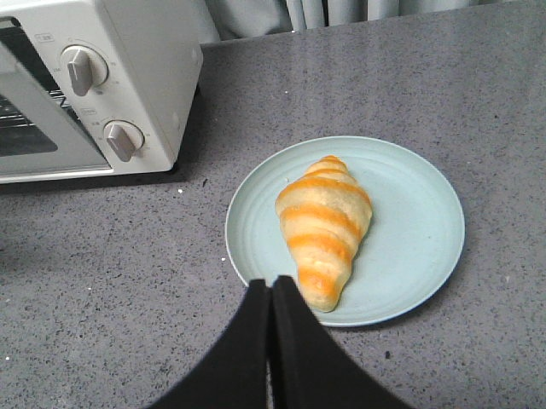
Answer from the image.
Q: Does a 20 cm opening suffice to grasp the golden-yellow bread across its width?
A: yes
